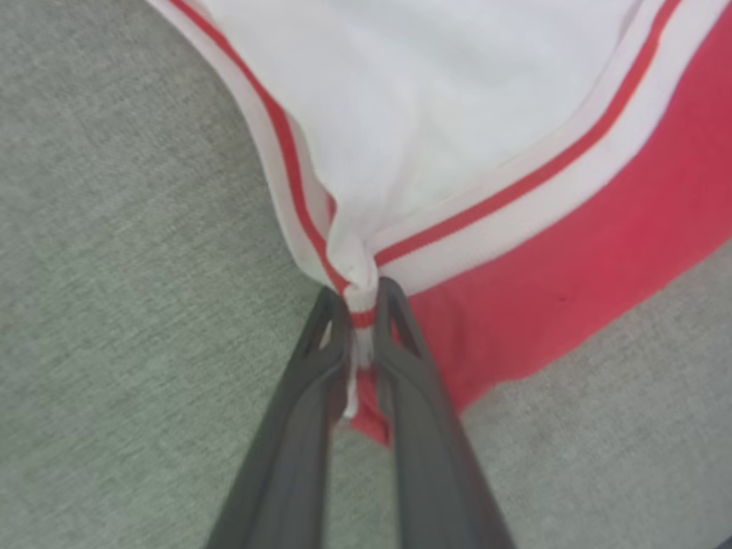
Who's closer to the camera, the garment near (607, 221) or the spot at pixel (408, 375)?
the spot at pixel (408, 375)
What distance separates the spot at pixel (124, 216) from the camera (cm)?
11 cm
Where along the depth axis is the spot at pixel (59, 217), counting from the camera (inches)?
4 in
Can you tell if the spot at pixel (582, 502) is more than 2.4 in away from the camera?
yes
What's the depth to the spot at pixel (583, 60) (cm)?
11 cm
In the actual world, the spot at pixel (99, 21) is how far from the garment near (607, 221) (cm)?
14 cm
